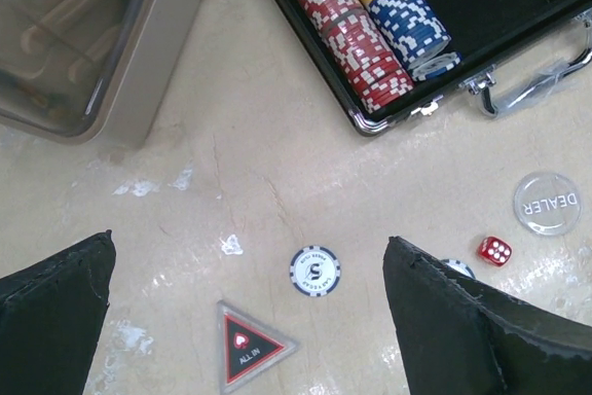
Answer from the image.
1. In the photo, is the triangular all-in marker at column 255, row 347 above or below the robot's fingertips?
below
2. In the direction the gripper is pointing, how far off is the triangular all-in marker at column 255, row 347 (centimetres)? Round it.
5 centimetres
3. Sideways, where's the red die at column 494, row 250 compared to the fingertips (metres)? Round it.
right 0.18 metres
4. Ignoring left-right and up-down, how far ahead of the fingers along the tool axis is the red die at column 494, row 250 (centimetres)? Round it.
10 centimetres
